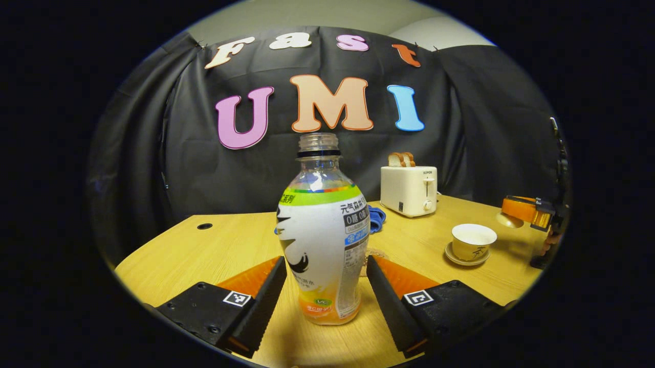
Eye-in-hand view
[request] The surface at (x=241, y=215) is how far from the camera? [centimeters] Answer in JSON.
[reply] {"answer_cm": 54.0}
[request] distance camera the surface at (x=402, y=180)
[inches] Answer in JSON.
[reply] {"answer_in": 17.3}
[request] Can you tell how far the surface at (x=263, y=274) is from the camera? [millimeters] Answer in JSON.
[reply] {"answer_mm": 99}
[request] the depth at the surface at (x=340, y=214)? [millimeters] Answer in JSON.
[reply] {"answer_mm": 95}
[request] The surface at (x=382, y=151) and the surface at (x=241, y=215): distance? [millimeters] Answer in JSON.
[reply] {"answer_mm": 674}
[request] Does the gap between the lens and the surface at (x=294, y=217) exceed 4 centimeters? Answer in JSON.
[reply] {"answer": true}
